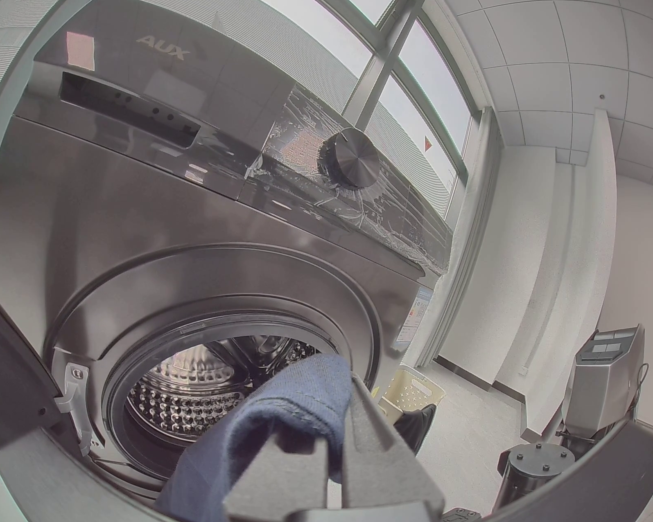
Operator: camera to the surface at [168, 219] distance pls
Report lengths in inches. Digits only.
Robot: 5.0
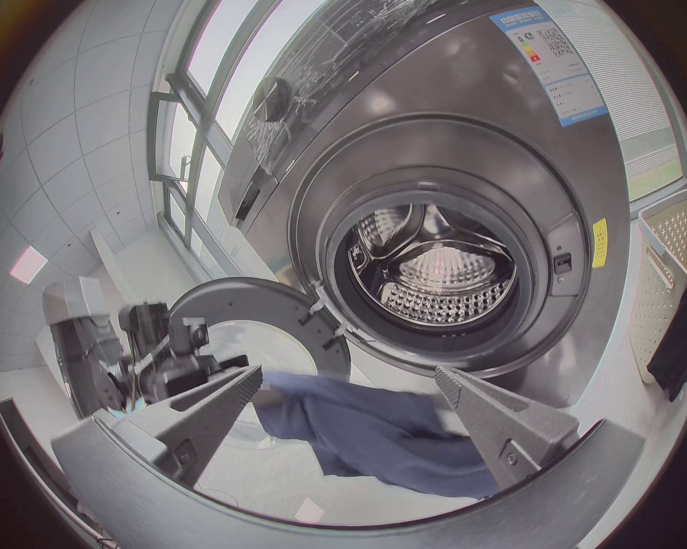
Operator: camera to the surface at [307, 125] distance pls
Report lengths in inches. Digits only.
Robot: 6.7
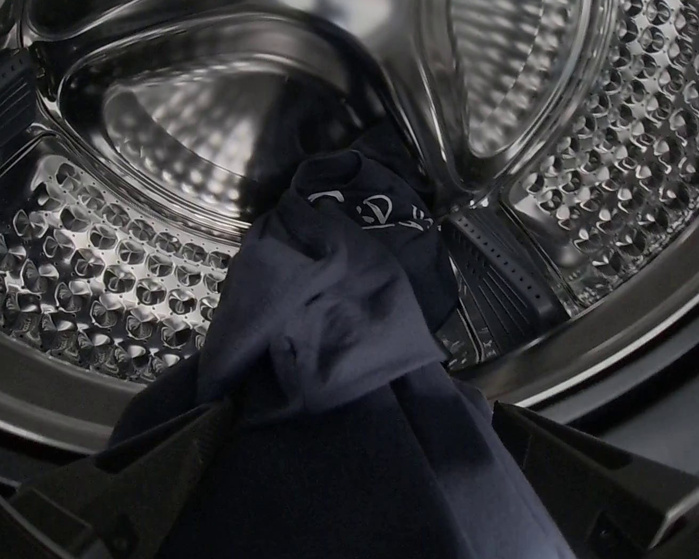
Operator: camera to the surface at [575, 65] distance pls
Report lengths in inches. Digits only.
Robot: 6.8
